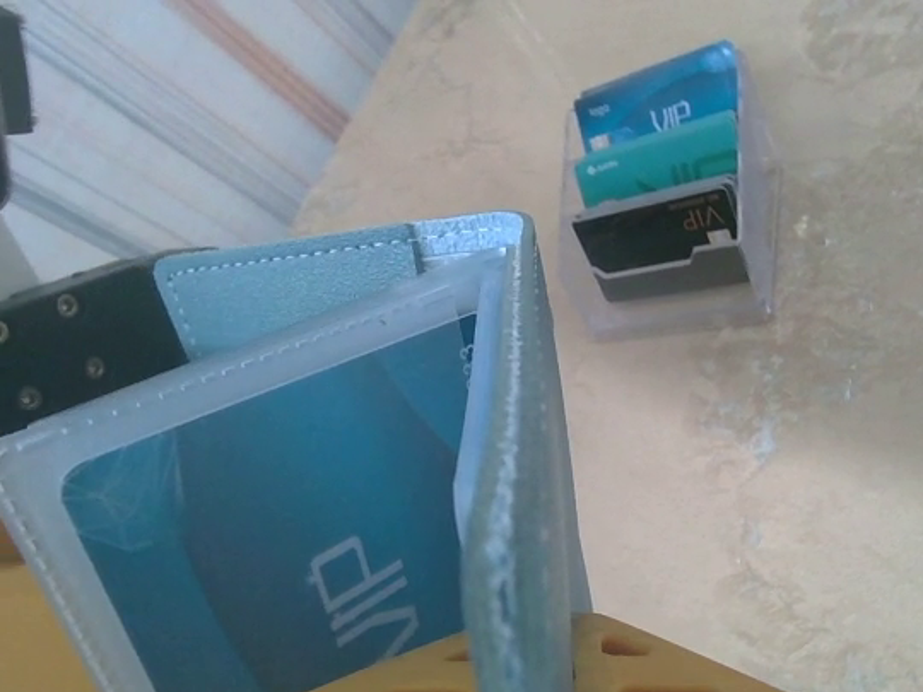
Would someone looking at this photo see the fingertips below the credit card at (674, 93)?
yes
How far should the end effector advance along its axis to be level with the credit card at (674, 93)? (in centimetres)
31.2 centimetres
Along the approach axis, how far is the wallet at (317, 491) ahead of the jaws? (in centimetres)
1.0 centimetres
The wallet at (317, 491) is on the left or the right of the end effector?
left
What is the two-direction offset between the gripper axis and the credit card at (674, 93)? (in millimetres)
right by 63 millimetres, up by 61 millimetres
